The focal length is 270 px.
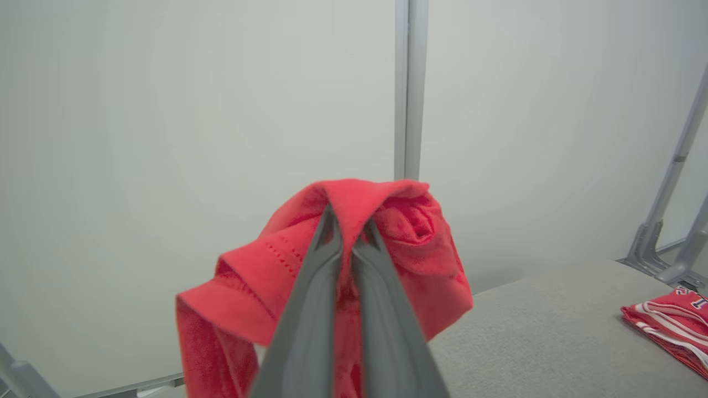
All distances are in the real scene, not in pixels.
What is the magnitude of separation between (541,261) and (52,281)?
4.236ft

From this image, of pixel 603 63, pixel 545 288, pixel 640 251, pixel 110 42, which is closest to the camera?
pixel 110 42

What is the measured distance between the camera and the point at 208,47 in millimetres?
479

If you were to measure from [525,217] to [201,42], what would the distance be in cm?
92.8

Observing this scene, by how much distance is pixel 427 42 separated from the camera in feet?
1.85

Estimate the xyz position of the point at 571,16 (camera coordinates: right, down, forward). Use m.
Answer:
(0.510, -0.408, 0.606)

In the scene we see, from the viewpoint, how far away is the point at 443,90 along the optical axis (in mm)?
611

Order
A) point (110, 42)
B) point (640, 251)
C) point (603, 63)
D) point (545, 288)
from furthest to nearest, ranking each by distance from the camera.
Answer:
1. point (640, 251)
2. point (603, 63)
3. point (545, 288)
4. point (110, 42)

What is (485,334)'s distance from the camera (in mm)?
455

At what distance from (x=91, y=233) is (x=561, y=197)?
1207mm

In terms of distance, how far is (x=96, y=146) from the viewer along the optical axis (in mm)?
493

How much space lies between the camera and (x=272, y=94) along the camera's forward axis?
1.750 feet

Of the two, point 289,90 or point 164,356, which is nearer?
point 289,90

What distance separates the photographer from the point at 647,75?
715 millimetres

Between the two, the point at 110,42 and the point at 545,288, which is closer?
the point at 110,42

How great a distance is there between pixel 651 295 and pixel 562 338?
0.25 meters

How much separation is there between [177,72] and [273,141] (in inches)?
8.12

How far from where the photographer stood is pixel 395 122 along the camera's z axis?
613 millimetres

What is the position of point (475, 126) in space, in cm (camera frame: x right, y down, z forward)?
(29.8, -15.8, 66.1)

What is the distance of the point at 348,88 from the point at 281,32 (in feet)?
0.53

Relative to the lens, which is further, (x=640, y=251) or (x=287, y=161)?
(x=640, y=251)

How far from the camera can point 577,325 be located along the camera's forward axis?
45.3cm

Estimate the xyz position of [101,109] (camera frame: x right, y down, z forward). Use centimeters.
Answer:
(-45.8, -14.8, 47.2)
